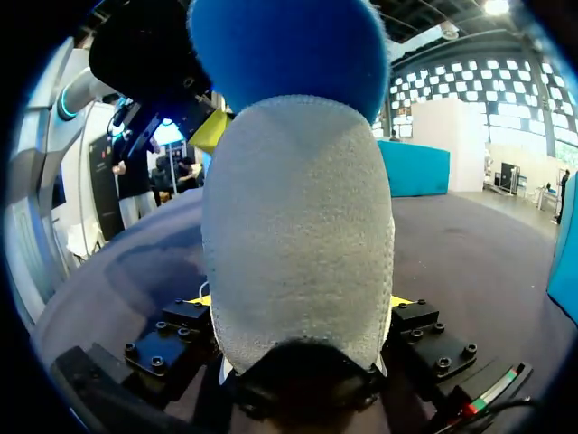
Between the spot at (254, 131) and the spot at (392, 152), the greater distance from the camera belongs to the spot at (392, 152).
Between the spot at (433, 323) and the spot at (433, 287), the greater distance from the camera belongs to the spot at (433, 287).
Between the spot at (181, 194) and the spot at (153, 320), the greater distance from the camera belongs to the spot at (181, 194).
